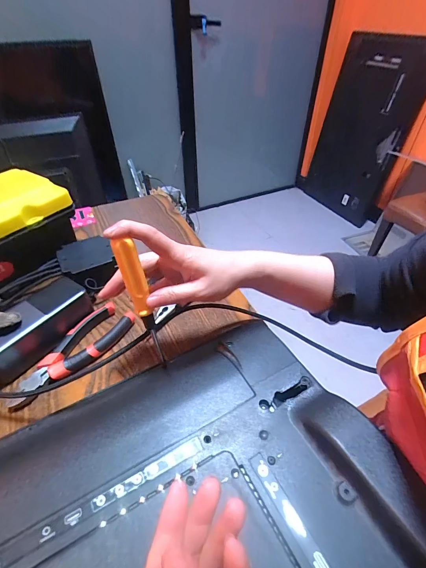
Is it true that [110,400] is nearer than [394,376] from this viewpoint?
No

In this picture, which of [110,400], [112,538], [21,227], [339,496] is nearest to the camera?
[112,538]

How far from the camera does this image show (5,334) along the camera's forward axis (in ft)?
1.055

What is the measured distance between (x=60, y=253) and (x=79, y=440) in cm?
27.9

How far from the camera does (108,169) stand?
5.267 ft

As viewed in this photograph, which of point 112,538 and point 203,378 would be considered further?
point 203,378

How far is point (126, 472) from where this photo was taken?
0.233 meters

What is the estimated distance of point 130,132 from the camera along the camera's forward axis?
1.572 metres

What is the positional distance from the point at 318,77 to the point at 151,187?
1076 mm

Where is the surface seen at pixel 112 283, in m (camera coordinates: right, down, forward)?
(-0.096, -0.001, 0.282)

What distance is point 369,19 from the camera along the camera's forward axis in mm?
785

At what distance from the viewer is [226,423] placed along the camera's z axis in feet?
0.857

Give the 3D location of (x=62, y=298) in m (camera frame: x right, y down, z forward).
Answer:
(-0.197, 0.019, 0.386)

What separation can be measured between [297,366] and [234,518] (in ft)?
0.592

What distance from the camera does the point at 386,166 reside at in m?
1.453

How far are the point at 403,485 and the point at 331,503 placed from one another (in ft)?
0.171

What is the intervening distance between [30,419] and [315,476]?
0.281 metres

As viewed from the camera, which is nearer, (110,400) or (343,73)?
(110,400)

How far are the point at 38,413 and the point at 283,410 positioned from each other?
0.252 metres

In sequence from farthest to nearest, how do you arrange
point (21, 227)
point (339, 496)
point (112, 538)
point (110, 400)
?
point (21, 227) → point (110, 400) → point (339, 496) → point (112, 538)

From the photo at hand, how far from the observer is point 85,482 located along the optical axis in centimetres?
22.7

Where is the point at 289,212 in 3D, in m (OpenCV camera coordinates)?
(0.486, -0.456, 1.870)

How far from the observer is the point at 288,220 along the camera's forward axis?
6.072 feet
